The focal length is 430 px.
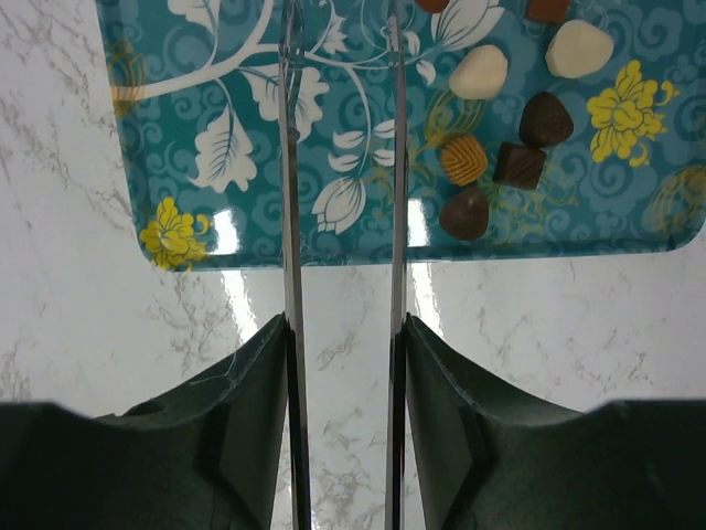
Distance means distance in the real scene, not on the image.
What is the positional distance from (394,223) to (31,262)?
10.67 inches

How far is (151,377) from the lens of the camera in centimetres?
33.9

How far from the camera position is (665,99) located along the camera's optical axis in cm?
27.0

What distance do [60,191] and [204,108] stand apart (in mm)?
124

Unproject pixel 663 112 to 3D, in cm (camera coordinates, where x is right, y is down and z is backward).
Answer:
(19.9, -9.8, -27.2)

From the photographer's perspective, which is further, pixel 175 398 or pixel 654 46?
pixel 654 46

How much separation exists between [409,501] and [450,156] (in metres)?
0.281

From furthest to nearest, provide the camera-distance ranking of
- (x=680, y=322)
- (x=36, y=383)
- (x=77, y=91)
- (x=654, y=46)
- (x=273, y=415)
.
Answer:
1. (x=36, y=383)
2. (x=680, y=322)
3. (x=77, y=91)
4. (x=654, y=46)
5. (x=273, y=415)

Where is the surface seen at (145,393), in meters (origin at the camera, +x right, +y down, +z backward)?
(-0.165, 0.102, -0.343)

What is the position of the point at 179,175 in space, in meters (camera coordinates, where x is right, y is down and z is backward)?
(-0.117, -0.062, -0.294)

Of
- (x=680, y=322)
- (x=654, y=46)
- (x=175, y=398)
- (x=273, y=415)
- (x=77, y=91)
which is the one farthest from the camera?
(x=680, y=322)

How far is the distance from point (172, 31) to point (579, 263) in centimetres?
31.3

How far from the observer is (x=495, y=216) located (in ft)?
0.961

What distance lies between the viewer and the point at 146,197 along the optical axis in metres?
0.295

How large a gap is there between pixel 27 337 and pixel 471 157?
35.8 cm

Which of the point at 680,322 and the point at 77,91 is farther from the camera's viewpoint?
the point at 680,322

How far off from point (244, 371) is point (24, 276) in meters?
0.318

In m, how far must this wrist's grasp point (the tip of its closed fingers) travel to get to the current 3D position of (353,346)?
0.181

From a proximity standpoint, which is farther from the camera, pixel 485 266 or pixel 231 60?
pixel 485 266

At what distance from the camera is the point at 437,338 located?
0.120 m

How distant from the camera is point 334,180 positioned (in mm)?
291

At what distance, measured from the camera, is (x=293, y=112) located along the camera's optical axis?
27.8cm

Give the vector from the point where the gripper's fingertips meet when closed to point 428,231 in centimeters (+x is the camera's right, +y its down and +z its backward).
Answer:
(5.5, -4.5, -14.9)

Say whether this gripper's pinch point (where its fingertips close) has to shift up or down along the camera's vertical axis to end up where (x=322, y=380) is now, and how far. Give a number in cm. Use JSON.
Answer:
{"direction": "down", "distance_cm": 6.8}

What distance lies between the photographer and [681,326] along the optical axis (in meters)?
0.311

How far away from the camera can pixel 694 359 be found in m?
0.317

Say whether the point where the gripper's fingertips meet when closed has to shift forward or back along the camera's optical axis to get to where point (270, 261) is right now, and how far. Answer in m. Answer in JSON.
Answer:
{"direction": "forward", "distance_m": 0.151}
